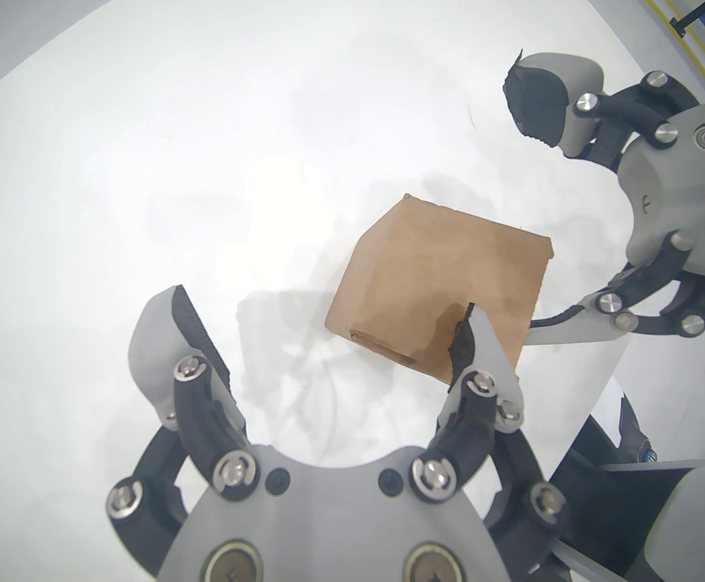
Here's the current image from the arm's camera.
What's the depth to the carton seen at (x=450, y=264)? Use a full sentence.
The carton seen at (x=450, y=264) appears at a camera distance of 128 millimetres.
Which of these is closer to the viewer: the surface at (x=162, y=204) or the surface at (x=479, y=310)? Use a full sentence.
Weighing the surface at (x=162, y=204) against the surface at (x=479, y=310) for camera distance, the nearer is the surface at (x=479, y=310).
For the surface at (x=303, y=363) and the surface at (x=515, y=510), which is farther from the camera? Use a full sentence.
Between the surface at (x=303, y=363) and the surface at (x=515, y=510), the more distant from the lens is the surface at (x=303, y=363).
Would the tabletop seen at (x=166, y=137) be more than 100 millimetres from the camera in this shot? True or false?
True
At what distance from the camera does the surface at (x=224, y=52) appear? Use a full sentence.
The range from the camera to the surface at (x=224, y=52) is 205 millimetres.
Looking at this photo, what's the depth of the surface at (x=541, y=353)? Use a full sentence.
The distance between the camera and the surface at (x=541, y=353) comes out to 249 millimetres.
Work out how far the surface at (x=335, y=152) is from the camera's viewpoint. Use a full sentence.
Along the camera's viewing axis, the surface at (x=335, y=152) is 218 millimetres out.
